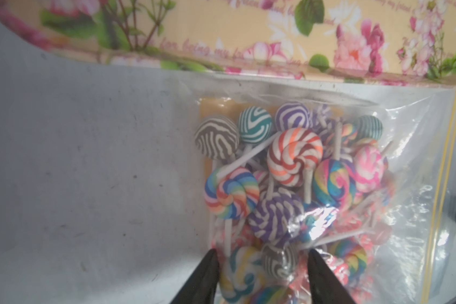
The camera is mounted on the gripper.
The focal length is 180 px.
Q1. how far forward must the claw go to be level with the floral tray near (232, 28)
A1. 3.7 cm

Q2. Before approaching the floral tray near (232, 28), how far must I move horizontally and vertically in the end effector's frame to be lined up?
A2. 0.7 cm to the left, 9.7 cm up

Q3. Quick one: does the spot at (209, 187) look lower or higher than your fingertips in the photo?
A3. higher

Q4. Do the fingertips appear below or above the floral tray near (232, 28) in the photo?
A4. below

